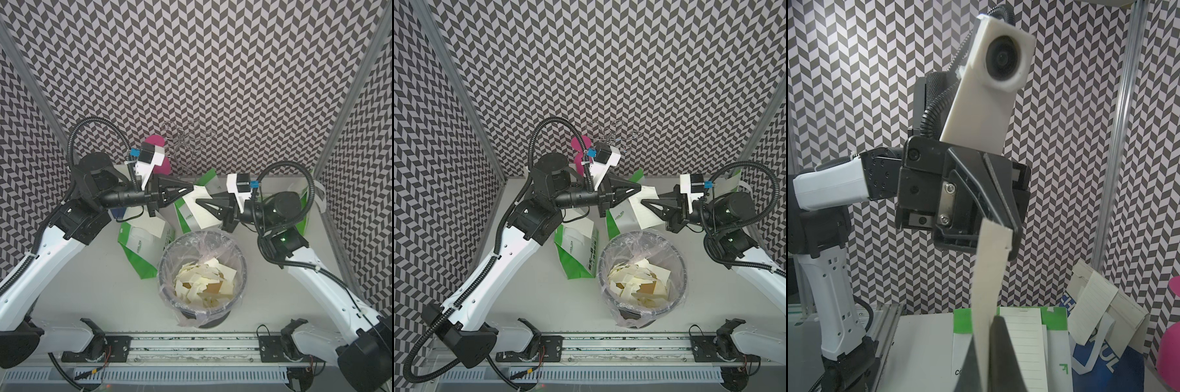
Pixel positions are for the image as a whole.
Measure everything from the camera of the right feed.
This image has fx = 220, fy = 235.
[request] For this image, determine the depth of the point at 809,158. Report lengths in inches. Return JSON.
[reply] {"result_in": 24.0}
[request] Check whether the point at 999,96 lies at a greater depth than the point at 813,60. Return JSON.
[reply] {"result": false}
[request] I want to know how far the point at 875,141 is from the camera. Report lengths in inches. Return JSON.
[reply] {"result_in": 24.7}
